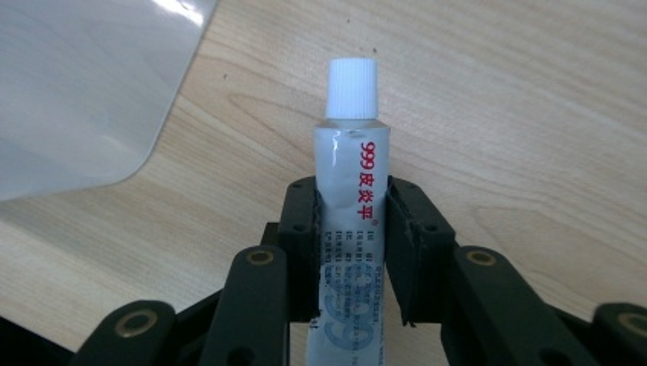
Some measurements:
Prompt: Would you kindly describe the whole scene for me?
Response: A black two-fingered gripper is closed around a white tube with a ribbed white cap and red and dark printing on it. Below is a light surface with a wood-grain pattern. In the upper left corner, part of a smooth, pale grey object with a rounded corner is visible.

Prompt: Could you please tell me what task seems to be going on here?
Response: Gripping a small tube.

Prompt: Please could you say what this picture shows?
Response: The picture shows a white tube with red lettering held between the black fingers of a gripper above a light wood-grain surface.

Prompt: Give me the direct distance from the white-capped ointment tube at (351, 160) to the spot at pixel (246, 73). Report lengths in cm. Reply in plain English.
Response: Taking depth into account, the white-capped ointment tube at (351, 160) and the spot at pixel (246, 73) are 7.5 cm apart.

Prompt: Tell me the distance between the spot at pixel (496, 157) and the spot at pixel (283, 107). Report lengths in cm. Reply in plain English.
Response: The Euclidean distance from the spot at pixel (496, 157) to the spot at pixel (283, 107) measures 8.9 cm.

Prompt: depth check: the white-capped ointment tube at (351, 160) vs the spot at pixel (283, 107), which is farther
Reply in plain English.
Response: Comparing the white-capped ointment tube at (351, 160) with the spot at pixel (283, 107), the object at greater depth is the spot at pixel (283, 107).

